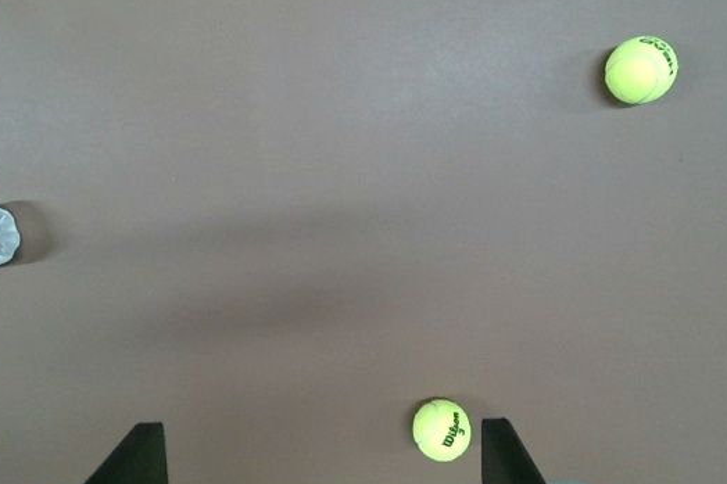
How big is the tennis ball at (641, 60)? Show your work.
True span ≈ 6.7 cm
Edges: (641, 36), (641, 103)
Apparent span = 103 − 36 = 67 px
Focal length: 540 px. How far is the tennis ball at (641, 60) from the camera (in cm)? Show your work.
Distance from the camera = focal length × true span ÷ apparent span = 540 × 6.7 ÷ 67 = 54.0 cm
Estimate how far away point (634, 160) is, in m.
0.602
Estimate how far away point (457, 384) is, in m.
0.665
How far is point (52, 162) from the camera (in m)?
0.630
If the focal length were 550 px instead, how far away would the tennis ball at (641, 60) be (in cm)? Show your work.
Distance from the camera = focal length × true span ÷ apparent span = 550 × 6.7 ÷ 67 = 55.0 cm
